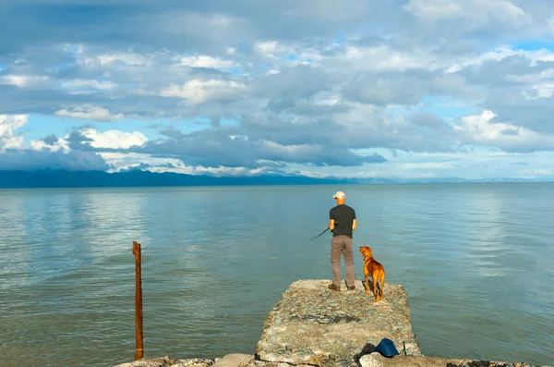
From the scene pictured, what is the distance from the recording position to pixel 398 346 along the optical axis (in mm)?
10594

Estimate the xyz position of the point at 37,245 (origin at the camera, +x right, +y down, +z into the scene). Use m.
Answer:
(-21.75, 5.61, 39.97)

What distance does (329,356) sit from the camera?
10031mm

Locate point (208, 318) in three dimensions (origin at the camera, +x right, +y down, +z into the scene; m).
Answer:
(-2.88, 5.65, 18.45)

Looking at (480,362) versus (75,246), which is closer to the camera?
(480,362)

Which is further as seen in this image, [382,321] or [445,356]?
[445,356]

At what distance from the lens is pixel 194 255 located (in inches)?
1341

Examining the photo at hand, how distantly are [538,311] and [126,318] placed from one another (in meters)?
17.7

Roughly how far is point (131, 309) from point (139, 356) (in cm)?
625

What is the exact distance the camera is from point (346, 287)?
15.2 meters

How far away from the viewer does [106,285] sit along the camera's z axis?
24391 mm

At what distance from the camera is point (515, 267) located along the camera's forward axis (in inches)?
1122

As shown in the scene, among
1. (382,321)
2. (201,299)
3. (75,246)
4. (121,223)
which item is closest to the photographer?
(382,321)

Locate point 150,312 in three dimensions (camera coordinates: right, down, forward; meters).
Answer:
(-5.50, 5.64, 19.22)

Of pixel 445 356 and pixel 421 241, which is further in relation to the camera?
pixel 421 241

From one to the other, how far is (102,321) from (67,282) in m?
8.79

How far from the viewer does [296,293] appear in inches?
585

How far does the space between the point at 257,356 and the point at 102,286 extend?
16.5 m

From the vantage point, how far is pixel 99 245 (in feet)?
129

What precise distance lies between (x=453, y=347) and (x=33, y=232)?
48.3 metres

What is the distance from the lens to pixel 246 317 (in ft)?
61.3

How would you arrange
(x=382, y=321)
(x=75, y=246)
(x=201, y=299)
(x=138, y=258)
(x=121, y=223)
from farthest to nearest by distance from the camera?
(x=121, y=223) > (x=75, y=246) > (x=201, y=299) > (x=138, y=258) > (x=382, y=321)

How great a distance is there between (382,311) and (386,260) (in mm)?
19306
